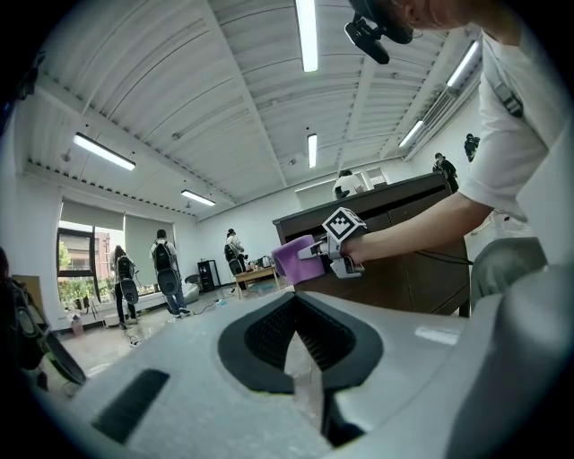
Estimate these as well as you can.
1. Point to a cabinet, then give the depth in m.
(404,270), 0.4 metres
